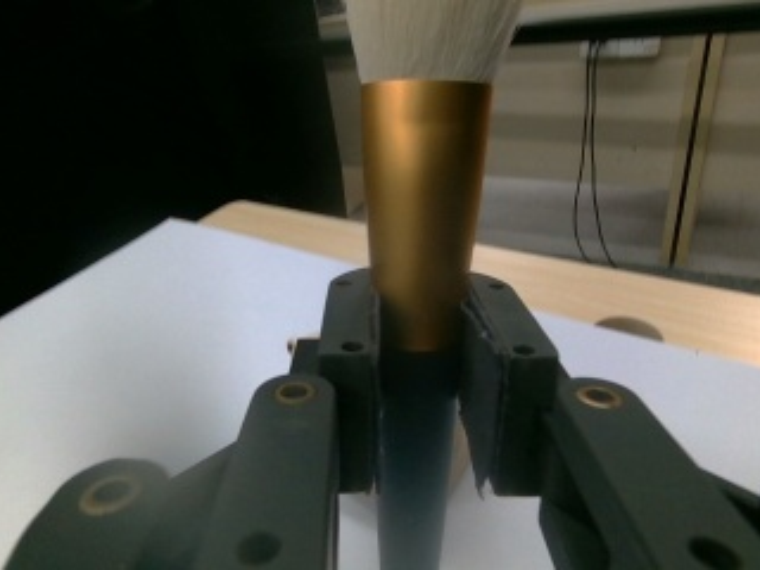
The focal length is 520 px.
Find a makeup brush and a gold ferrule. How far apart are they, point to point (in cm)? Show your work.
Makeup brush: pixel (428, 41), depth ≈ 6.9 cm
Gold ferrule: pixel (423, 115), depth ≈ 7.1 cm
Difference in the image plane ≈ 0.9 cm
Depth difference = 7.1 - 6.9 = 0.2 cm
Distance = √(difference in the image plane² + depth difference²) = √(0.9² + 0.2²) = 0.9 cm
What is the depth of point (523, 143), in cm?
149.1
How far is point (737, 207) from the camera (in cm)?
152.0
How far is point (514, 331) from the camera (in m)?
0.07
